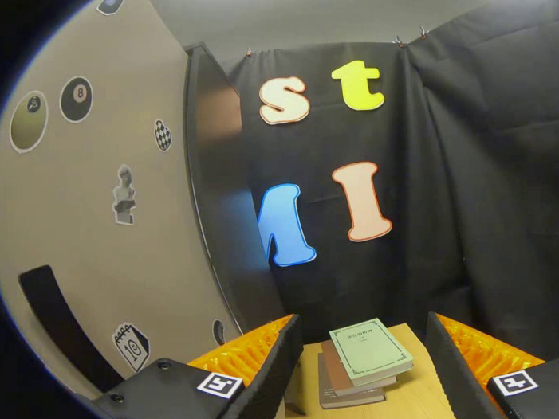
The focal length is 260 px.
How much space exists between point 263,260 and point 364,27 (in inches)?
50.65

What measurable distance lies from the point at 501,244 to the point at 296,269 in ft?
2.35

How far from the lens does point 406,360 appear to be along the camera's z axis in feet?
1.53

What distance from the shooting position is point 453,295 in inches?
30.00

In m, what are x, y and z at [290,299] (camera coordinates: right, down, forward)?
(0.025, 0.371, 0.891)

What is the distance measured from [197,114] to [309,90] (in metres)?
0.68

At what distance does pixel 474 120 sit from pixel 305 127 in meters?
0.61

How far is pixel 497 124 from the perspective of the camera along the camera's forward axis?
1.731ft

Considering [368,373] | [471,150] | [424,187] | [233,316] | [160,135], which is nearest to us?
[160,135]

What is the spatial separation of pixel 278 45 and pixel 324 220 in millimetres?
890

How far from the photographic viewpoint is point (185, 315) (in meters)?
0.28

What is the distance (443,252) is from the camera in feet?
2.57

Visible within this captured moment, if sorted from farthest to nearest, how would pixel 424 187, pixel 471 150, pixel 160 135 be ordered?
1. pixel 424 187
2. pixel 471 150
3. pixel 160 135

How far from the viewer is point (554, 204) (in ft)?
1.24

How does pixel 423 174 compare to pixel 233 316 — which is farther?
pixel 423 174

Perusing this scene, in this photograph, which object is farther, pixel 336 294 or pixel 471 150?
pixel 336 294

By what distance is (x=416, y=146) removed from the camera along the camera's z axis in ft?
2.72

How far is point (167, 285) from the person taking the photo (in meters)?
0.27

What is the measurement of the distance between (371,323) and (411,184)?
58.6cm

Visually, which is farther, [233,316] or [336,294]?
[336,294]

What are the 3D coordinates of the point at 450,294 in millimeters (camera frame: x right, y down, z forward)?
(635, 386, 773)

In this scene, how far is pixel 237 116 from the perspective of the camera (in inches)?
25.40

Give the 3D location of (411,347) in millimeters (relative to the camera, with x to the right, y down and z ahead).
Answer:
(388, 522, 637)
